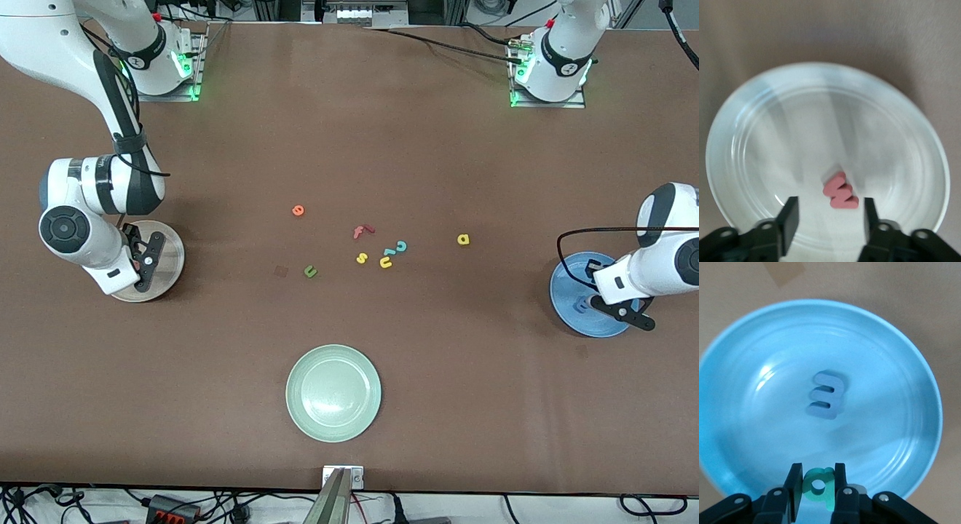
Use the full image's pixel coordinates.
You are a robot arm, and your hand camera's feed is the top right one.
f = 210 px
In the left-right direction, the beige plate near (x=779, y=142) is displaced from the claw by 5 centimetres to the left.
